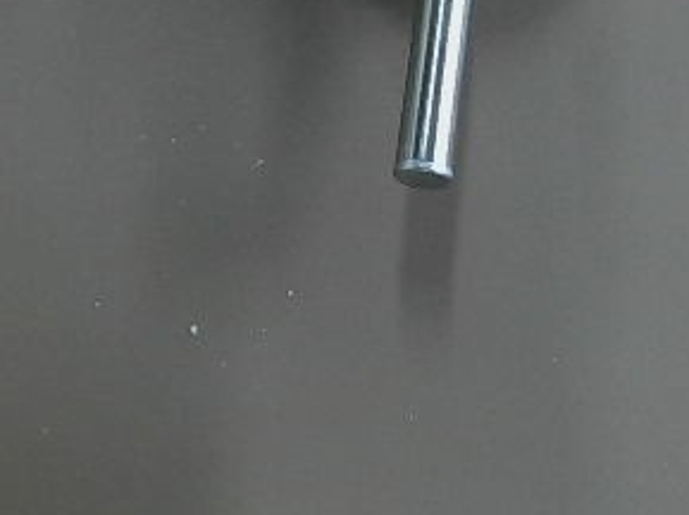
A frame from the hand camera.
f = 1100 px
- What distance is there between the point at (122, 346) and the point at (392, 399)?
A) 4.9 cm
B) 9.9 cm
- B
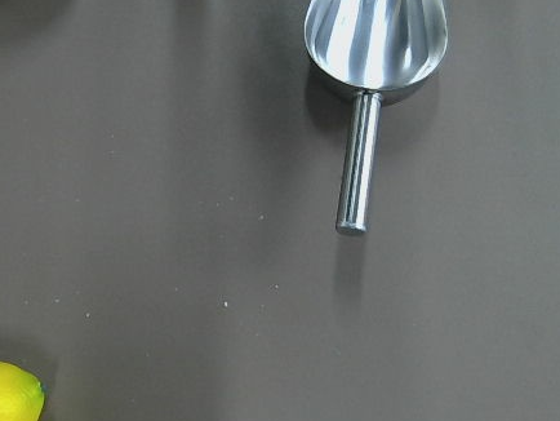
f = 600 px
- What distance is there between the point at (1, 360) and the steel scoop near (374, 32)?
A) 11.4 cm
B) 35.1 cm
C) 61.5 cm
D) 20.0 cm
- B
